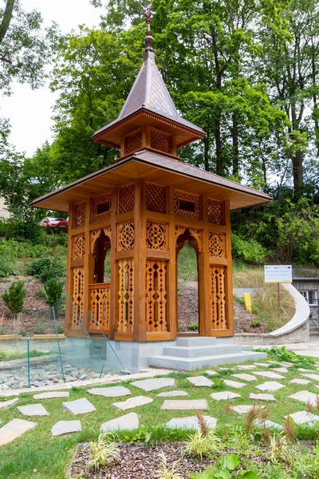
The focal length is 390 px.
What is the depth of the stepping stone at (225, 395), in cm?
448.0
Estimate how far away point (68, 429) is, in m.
3.346
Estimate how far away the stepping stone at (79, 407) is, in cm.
400.8
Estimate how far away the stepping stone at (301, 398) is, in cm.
457.0
